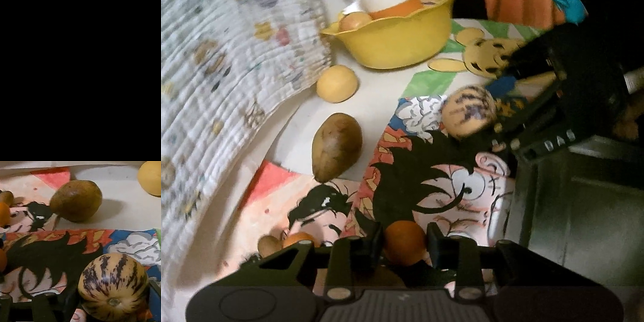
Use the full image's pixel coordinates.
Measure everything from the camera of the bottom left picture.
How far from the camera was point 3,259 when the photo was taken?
19.7cm

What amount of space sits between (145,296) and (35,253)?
0.139 metres

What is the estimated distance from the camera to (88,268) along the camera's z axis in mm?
129

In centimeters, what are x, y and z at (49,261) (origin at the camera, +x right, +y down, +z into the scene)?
(-3.3, 2.1, 21.1)

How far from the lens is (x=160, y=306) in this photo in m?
0.096

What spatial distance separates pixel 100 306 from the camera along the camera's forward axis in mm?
123

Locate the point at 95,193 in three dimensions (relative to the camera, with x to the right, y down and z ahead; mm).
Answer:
(17, -57, 236)

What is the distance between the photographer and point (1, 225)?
272 mm

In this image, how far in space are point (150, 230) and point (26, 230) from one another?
0.157 meters

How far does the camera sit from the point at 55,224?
10.34 inches

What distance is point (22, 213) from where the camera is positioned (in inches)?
11.69

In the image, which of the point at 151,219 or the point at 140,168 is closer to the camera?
the point at 151,219

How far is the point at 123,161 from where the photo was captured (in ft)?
1.053

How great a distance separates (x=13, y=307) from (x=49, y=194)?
0.265m

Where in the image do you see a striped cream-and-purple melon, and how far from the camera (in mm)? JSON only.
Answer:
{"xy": [113, 287], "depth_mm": 116}

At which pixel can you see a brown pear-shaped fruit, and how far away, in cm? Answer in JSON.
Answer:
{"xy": [76, 204], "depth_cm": 23.6}

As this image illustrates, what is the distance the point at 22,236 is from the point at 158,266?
6.56 inches

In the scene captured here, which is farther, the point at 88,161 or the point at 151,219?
the point at 88,161

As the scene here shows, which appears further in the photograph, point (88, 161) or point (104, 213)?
point (88, 161)

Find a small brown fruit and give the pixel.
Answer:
[6,197]

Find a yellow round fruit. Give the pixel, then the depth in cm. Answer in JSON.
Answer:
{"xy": [156, 177], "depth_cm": 27.1}
